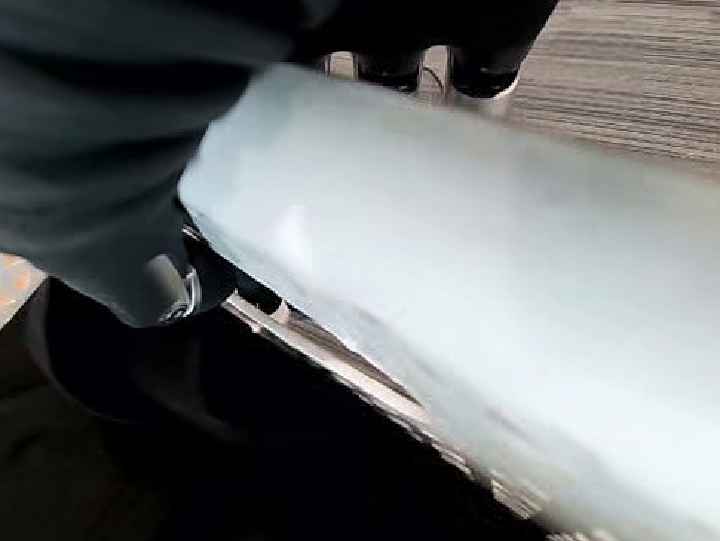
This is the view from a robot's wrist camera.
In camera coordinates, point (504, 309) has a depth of 2 inches.
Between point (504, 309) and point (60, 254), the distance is 2 inches.
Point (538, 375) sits 2 inches from the camera.
